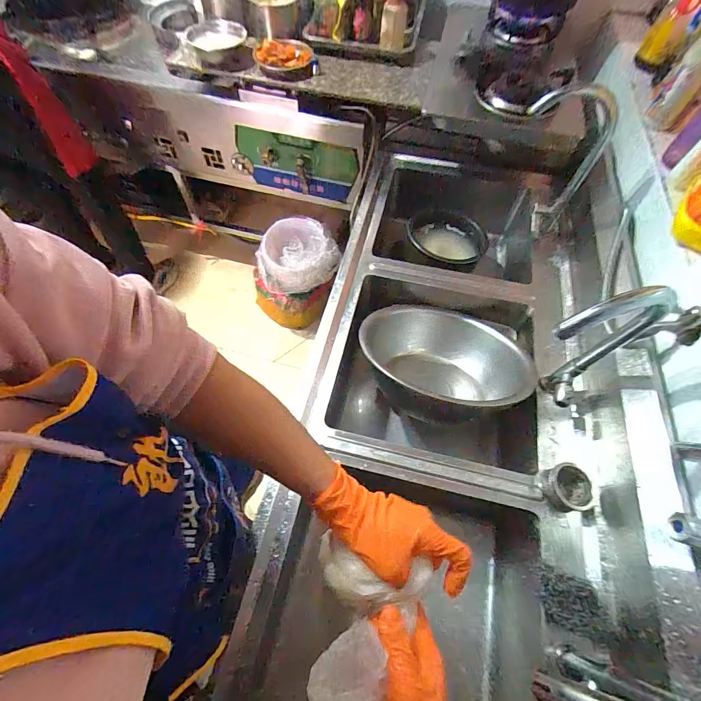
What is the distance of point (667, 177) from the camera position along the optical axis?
2.345 ft

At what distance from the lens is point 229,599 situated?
0.466 metres

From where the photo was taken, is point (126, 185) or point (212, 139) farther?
point (126, 185)

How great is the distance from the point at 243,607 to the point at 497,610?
0.504 meters

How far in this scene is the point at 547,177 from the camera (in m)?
1.067

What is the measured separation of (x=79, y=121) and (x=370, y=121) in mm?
1243

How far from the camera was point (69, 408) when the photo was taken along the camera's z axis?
204 millimetres

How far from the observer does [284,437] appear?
360 millimetres

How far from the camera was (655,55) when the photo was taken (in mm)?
917

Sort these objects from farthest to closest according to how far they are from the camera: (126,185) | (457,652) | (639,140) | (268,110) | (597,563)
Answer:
(126,185), (268,110), (639,140), (457,652), (597,563)

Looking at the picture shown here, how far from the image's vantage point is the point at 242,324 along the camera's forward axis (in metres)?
1.967

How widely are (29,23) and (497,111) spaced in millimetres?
1587

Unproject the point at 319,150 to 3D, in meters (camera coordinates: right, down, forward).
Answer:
(-0.113, -0.720, 1.279)

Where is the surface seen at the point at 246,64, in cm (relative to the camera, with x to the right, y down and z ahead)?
(-31.7, -87.5, 108.5)

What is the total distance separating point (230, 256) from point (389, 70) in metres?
1.292

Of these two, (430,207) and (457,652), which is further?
(430,207)

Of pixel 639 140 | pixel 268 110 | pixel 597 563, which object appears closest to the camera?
pixel 597 563

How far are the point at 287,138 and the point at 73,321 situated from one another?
4.153ft

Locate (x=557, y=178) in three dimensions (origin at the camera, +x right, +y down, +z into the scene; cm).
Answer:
(62.2, -51.7, 106.5)

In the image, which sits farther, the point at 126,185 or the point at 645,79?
the point at 126,185

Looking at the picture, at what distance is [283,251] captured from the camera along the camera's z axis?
4.969 feet

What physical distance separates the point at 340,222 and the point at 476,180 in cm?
71.4

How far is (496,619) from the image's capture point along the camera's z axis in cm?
69.6
